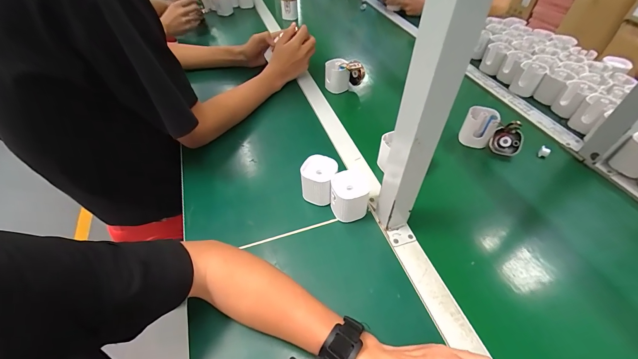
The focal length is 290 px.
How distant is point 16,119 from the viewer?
1.549 feet

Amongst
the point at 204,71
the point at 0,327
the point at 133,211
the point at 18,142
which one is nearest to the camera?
the point at 0,327

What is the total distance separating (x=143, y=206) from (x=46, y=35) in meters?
0.436

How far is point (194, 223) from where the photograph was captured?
478 mm

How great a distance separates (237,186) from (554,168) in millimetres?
616

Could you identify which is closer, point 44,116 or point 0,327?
point 0,327

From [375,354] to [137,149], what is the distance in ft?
1.789

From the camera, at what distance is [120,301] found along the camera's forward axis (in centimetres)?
25.1

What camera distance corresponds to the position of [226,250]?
371 millimetres

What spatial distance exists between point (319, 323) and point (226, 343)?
126 millimetres

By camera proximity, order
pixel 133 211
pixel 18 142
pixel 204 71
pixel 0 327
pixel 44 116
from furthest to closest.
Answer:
pixel 204 71
pixel 133 211
pixel 18 142
pixel 44 116
pixel 0 327

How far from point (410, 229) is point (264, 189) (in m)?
0.260

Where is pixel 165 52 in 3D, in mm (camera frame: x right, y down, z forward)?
(-230, -191, 438)

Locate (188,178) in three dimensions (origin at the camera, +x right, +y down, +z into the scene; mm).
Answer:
(-240, -2, 534)

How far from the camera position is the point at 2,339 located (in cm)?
19.5

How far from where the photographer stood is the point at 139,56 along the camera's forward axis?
39.2cm

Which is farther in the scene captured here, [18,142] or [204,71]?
[204,71]

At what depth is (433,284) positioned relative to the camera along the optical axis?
404 millimetres

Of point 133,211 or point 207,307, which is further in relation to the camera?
point 133,211

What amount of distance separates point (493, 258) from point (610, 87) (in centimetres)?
46.6

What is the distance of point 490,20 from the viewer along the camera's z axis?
3.032 ft

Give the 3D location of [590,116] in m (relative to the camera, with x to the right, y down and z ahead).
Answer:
(0.559, -0.130, 0.600)

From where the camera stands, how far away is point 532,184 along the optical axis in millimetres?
578
